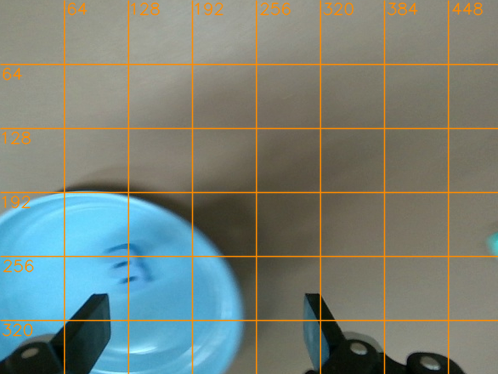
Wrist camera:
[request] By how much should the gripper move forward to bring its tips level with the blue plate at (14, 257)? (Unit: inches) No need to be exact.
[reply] 3 inches
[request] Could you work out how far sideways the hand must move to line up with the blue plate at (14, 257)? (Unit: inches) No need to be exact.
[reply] left: 6 inches
